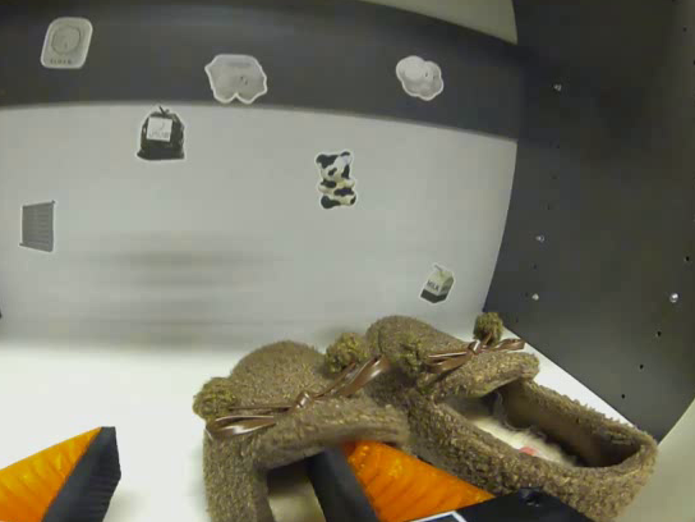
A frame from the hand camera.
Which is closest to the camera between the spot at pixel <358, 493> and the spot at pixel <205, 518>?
spot at pixel <358, 493>
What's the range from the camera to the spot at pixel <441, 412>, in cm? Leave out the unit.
18.7
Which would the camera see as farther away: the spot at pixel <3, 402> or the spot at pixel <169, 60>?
spot at pixel <169, 60>
